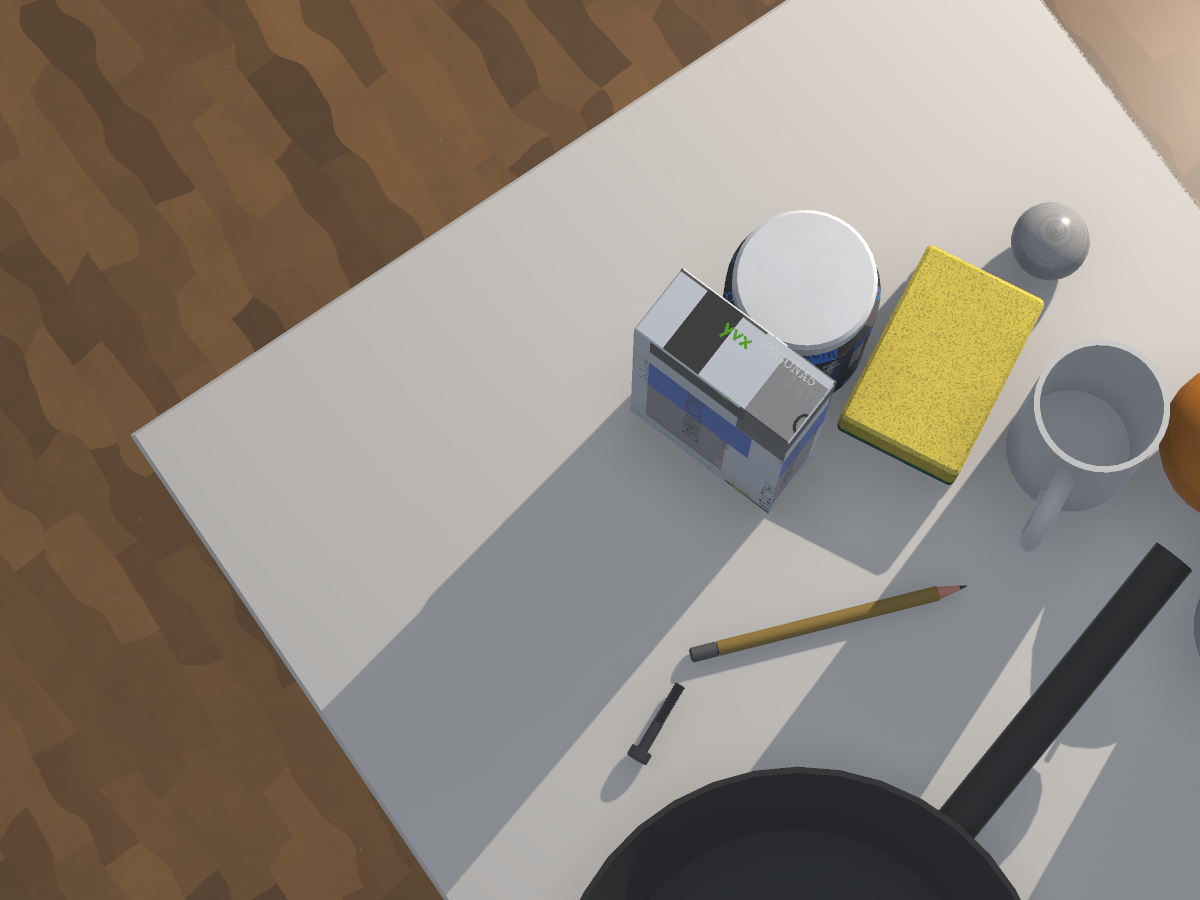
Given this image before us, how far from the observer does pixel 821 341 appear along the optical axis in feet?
4.789

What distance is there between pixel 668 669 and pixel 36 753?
3.312 feet

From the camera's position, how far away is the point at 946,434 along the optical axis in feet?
5.046

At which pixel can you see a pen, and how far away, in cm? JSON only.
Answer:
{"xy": [821, 622], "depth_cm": 154.1}

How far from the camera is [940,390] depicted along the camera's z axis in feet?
5.061

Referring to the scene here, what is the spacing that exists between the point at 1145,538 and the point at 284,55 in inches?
46.40

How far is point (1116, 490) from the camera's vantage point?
1.534m

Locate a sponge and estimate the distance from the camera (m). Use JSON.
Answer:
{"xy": [940, 365], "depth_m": 1.545}

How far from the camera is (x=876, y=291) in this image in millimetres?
1466

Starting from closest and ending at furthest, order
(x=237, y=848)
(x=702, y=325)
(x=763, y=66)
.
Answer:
(x=702, y=325) → (x=763, y=66) → (x=237, y=848)

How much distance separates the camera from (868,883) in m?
1.518

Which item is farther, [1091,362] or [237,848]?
[237,848]

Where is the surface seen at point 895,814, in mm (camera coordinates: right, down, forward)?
(144, 177, 1497)

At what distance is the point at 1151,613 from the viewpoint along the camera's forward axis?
148.3cm

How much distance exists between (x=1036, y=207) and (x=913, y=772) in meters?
0.292

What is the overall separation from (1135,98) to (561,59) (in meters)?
0.473

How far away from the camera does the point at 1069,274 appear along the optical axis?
156.4cm

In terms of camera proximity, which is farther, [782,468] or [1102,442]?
[1102,442]

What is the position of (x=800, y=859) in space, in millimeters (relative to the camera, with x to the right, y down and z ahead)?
(99, 202, 1521)
